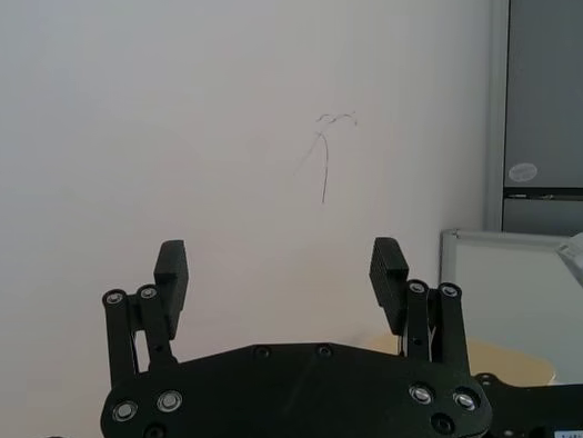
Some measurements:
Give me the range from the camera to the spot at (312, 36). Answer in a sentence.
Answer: The camera is 66.1 cm from the spot at (312, 36).
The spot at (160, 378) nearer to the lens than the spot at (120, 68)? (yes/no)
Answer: Yes.
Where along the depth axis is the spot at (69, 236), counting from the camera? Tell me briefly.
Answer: Around 41.8 cm.
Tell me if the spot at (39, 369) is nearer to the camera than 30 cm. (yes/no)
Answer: No.
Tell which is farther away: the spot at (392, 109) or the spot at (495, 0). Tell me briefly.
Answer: Looks like the spot at (495, 0).
